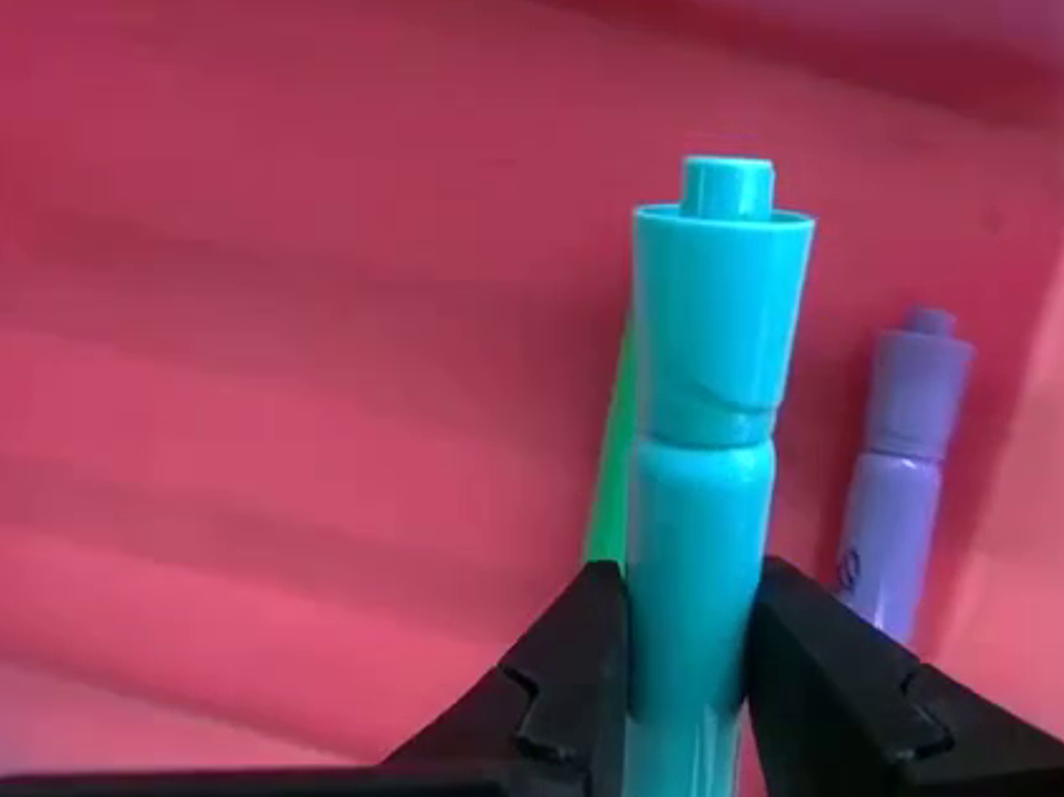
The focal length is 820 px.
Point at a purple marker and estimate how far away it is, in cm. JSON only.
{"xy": [903, 477], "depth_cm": 15.3}
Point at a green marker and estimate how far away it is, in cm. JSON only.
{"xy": [608, 490], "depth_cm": 16.6}
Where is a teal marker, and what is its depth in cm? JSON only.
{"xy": [692, 430], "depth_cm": 8.3}
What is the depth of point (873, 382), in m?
0.16
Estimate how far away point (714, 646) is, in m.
0.09
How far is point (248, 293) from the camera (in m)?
0.17
